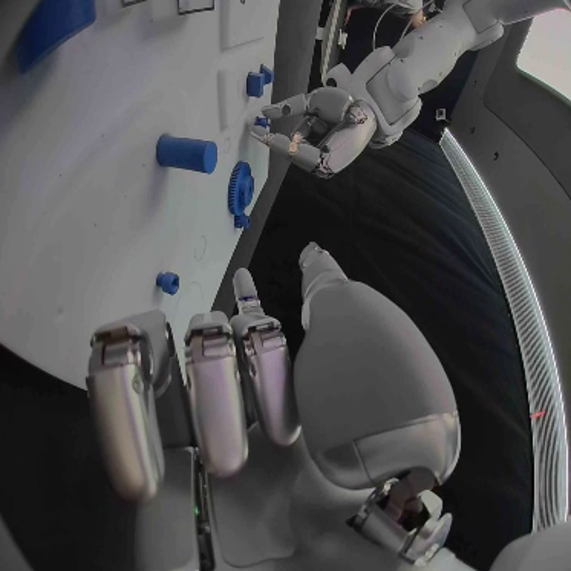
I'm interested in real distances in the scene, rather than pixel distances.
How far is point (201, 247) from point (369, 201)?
3.950 feet

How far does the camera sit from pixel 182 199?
155 mm

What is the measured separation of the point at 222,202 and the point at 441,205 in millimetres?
1792

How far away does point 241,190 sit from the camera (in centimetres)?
26.2

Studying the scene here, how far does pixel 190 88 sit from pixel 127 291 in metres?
0.125

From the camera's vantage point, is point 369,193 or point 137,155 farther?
point 369,193

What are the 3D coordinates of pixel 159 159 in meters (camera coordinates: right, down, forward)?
(-0.081, -0.063, 0.109)

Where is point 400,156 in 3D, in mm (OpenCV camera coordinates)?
(1074, -1005, 1628)

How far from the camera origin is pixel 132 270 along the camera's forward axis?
0.370 feet

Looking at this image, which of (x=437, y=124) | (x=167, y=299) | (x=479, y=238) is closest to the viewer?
(x=167, y=299)

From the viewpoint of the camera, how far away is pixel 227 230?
27.6 cm

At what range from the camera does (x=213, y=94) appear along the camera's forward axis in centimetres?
15.3

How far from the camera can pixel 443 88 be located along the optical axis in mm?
1697

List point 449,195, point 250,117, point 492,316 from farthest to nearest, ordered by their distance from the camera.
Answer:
point 449,195
point 492,316
point 250,117

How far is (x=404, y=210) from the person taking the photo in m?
1.188

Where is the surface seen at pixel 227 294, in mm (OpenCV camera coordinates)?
(-102, 12, 353)

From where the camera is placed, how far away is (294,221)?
3.244 feet

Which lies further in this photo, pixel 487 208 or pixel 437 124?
pixel 437 124

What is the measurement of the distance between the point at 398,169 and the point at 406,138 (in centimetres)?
89.2

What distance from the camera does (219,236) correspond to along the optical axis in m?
0.254

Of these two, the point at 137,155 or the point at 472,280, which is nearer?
the point at 137,155

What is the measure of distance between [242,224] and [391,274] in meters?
0.840

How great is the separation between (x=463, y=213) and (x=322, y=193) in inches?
54.73
